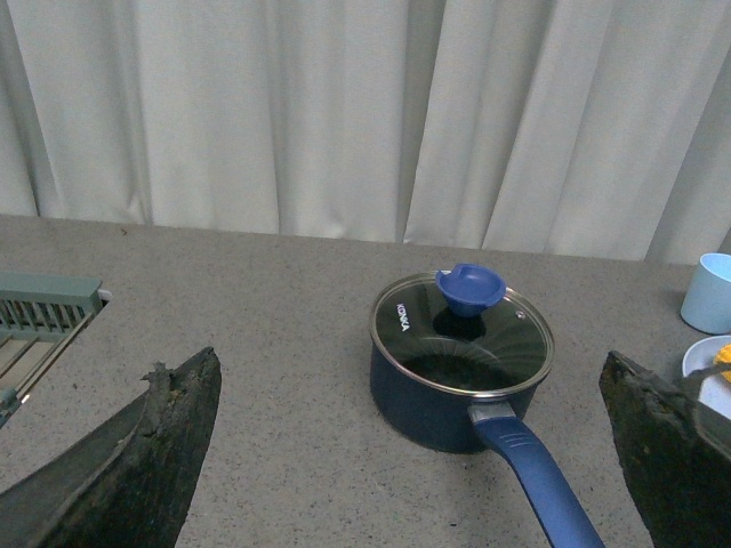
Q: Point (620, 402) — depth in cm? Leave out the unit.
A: 9.1
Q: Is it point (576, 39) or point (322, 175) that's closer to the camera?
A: point (576, 39)
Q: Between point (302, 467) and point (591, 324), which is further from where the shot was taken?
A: point (591, 324)
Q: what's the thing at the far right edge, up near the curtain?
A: it's a light blue cup.
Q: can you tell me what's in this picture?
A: a dark blue lidded pot with a long handle sits on a speckled grey surface, with a slatted rack on the left, a cup and plate on the right, and pale curtains behind.
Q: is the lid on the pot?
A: yes, it's on.
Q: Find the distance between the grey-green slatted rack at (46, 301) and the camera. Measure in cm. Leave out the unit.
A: 57.6
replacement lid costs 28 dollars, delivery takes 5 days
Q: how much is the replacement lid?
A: 28 dollars
